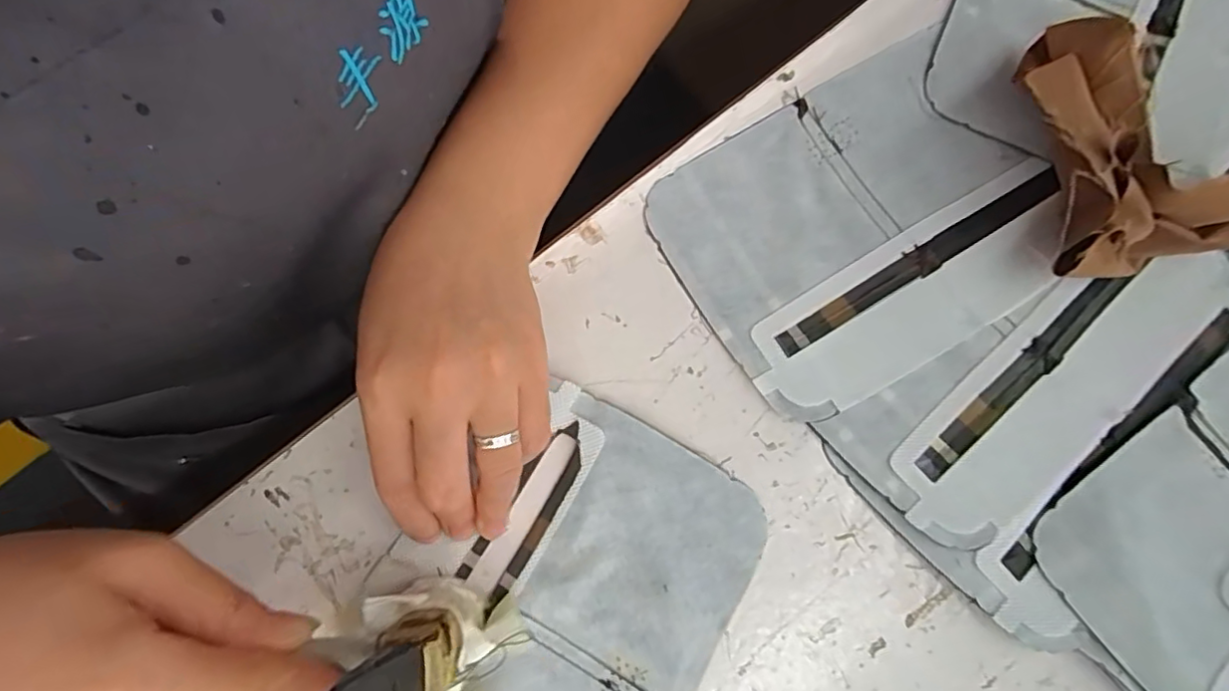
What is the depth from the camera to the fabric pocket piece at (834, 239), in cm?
26.6
